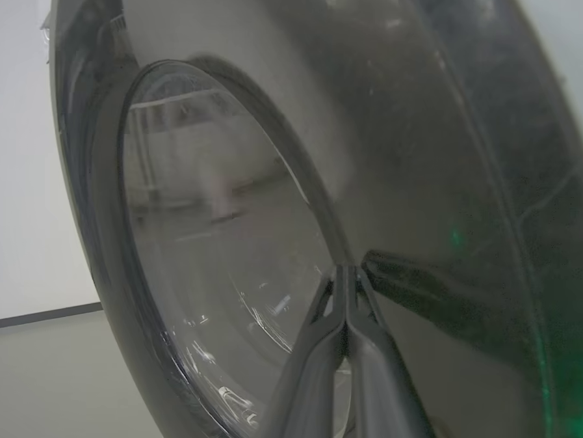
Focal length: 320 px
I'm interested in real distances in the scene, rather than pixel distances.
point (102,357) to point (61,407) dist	18.7cm.
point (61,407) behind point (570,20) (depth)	74.9cm.
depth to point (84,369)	95.2cm.
